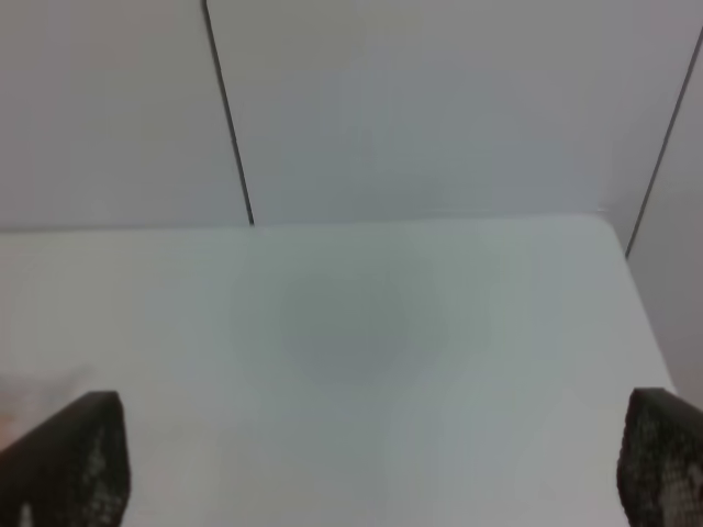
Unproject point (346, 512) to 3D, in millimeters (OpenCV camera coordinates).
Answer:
(-1, 168, 457)

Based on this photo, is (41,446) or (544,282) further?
(544,282)

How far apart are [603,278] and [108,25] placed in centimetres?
46.1

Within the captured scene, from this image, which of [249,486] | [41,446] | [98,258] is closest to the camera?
[41,446]

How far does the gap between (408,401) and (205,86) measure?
0.994 ft

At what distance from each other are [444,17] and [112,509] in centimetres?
46.2

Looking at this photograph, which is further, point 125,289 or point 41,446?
point 125,289

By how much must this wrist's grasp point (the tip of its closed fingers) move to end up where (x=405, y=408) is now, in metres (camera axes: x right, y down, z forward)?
(0.039, 0.078, 0.390)

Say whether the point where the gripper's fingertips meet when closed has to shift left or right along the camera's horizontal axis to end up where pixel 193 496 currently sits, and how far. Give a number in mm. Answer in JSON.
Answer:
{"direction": "left", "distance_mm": 114}

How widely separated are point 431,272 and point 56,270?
1.153 feet

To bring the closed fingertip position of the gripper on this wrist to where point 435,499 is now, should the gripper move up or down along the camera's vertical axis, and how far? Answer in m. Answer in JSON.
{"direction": "down", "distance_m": 0.129}

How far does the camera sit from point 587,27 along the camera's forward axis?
19.86 inches

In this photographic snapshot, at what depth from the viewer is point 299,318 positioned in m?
0.576

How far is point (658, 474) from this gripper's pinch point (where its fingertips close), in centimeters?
4.7

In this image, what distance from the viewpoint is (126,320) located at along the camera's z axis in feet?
1.914

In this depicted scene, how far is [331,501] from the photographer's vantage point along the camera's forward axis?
463 mm

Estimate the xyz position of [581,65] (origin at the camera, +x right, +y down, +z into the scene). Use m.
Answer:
(0.184, -0.160, 0.528)

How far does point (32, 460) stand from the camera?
9.2cm

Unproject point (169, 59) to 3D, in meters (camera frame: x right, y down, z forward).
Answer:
(-0.142, -0.165, 0.529)

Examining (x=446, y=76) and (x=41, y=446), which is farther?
(x=446, y=76)

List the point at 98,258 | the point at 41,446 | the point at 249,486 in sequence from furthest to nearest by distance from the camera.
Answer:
1. the point at 98,258
2. the point at 249,486
3. the point at 41,446

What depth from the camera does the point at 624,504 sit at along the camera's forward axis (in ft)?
0.391

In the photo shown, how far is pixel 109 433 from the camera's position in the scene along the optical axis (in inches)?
4.39

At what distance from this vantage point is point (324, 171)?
0.609 meters

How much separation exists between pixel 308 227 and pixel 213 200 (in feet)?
0.311

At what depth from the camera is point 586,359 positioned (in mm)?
534

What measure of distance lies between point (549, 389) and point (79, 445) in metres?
0.464
